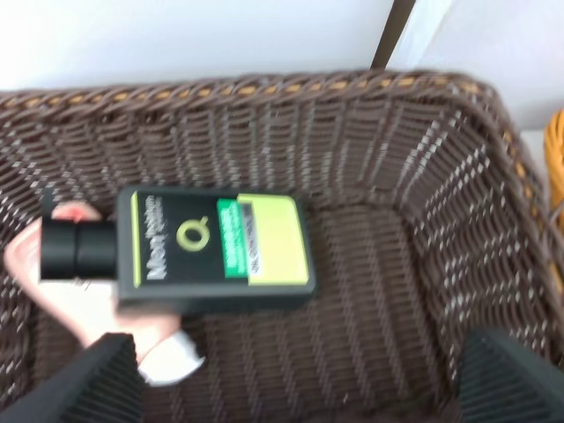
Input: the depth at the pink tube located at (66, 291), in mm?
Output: It's 276 mm away.
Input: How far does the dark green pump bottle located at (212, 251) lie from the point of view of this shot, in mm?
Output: Depth: 269 mm.
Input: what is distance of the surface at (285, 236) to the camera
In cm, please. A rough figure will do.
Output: That's 29 cm.
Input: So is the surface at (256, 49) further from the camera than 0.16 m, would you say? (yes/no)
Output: Yes.
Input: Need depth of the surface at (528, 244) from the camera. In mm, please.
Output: Approximately 253 mm.
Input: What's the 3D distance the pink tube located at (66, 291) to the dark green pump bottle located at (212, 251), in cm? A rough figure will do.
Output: approx 8 cm
